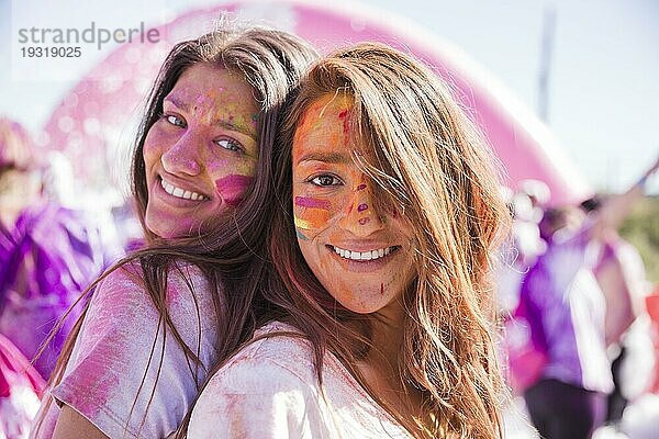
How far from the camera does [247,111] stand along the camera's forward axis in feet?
4.95

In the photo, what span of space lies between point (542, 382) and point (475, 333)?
229 cm

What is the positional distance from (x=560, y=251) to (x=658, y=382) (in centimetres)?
77

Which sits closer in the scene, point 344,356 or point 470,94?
point 344,356

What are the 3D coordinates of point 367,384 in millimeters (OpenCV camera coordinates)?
(52, 226, 1274)

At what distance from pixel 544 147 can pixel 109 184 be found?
176 cm

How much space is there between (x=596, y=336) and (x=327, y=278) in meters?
2.57

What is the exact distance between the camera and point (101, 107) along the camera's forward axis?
3697mm

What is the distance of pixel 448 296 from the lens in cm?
136

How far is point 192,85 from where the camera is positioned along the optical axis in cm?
156

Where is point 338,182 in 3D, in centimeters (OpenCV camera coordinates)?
(1, -5, 128)

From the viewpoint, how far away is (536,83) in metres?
3.99

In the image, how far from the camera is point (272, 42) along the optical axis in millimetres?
1568

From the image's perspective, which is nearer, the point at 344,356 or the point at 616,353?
the point at 344,356

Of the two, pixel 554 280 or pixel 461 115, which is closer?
pixel 461 115

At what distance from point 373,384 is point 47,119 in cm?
276

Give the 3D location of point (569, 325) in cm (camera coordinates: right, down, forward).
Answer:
(91, 40, 351)

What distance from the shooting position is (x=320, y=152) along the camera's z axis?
1280mm

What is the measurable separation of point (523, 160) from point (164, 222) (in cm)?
244

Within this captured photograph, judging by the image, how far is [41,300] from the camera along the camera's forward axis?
2867 mm

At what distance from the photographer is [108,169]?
12.3 ft
